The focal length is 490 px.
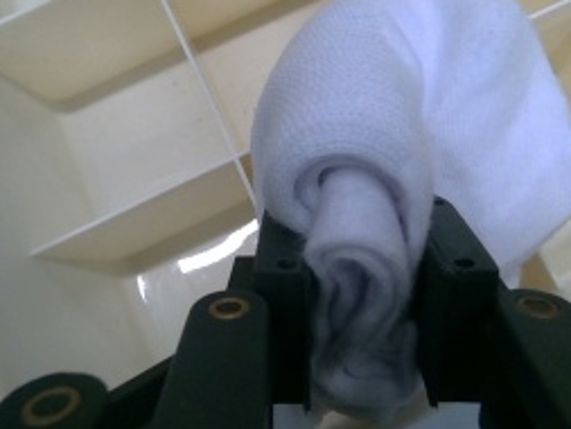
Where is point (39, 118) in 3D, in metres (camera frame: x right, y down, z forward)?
(-0.081, -0.032, 0.164)

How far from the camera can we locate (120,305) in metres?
0.159

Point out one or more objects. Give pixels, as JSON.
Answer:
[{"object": "rolled white sock", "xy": [414, 147]}]

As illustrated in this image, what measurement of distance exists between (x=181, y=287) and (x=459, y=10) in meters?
0.121

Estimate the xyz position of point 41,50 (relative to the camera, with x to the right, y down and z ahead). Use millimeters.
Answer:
(-74, -50, 150)

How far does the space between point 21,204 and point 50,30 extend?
0.172 ft

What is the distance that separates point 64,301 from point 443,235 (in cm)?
9.8

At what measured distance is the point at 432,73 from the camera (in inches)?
3.38

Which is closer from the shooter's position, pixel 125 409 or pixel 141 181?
pixel 125 409

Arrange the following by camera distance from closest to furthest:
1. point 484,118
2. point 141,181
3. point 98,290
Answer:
point 484,118, point 98,290, point 141,181

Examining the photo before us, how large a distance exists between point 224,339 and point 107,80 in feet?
0.468

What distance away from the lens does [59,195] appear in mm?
153

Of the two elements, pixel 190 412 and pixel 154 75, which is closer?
pixel 190 412

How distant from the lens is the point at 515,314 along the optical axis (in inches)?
2.58

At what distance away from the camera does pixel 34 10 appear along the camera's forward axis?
0.135 metres

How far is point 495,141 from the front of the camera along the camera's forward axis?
8.7 cm

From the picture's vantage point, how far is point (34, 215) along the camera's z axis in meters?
0.134

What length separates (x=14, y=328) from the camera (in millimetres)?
105
